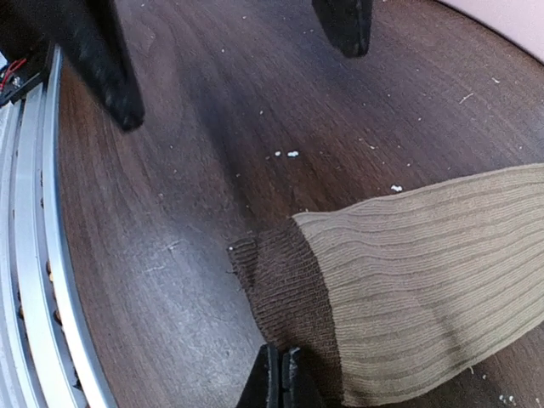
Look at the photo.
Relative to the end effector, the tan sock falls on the right.
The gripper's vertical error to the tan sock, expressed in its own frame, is 1.7 cm up.
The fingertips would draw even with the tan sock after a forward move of 1.5 cm.
